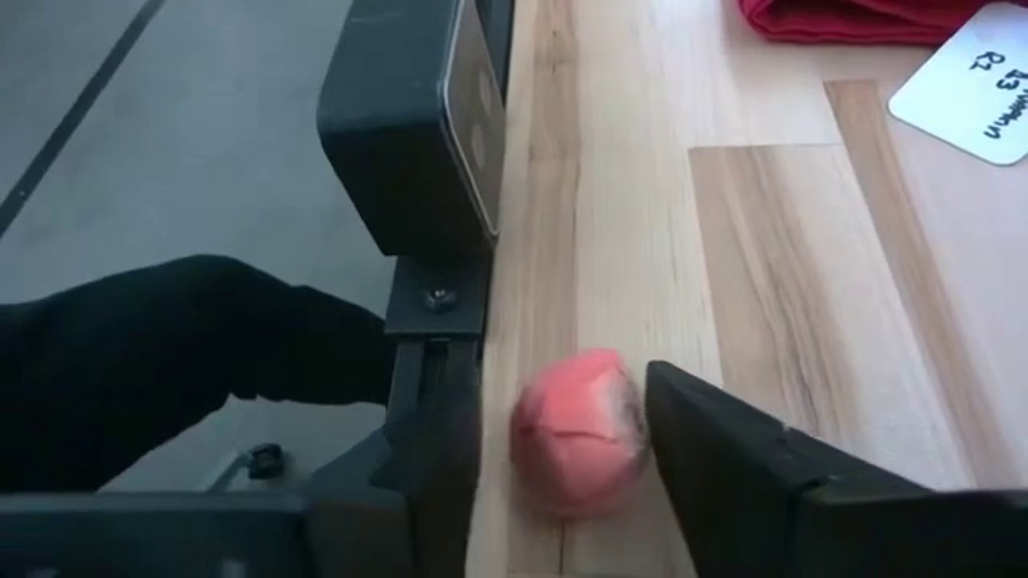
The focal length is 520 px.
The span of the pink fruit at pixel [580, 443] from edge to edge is 2.7 centimeters.
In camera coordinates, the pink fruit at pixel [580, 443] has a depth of 9.6 centimeters.
